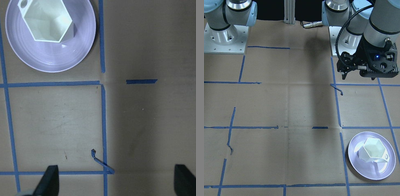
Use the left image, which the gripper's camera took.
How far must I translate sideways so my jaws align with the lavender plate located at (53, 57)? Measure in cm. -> Left: 12.9 cm
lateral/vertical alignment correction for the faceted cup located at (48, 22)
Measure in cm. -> Left: 13.6 cm and up: 20.0 cm
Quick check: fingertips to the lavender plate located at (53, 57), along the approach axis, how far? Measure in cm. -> Roughly 29.6 cm
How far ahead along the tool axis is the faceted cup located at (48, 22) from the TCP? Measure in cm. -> Roughly 28.7 cm
